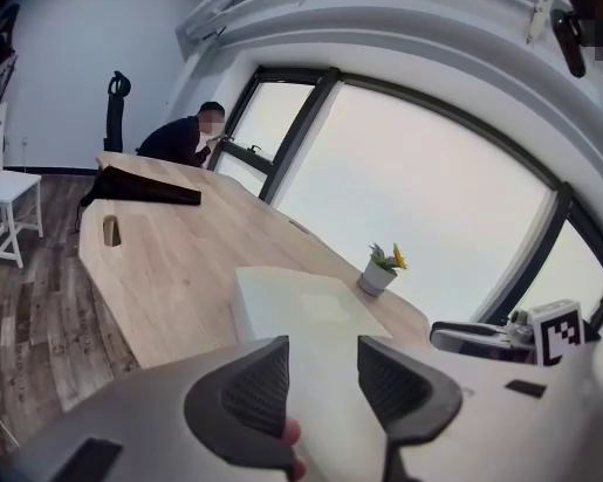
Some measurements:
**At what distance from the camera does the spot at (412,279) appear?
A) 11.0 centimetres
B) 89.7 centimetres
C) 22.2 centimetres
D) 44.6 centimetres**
B

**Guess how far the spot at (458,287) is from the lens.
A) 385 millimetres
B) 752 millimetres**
B

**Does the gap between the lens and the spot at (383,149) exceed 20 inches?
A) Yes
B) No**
A

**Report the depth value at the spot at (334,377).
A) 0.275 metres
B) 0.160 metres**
B

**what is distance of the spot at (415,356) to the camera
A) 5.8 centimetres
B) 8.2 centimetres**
A

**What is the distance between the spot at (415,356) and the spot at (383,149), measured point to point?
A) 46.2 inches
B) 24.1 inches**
A

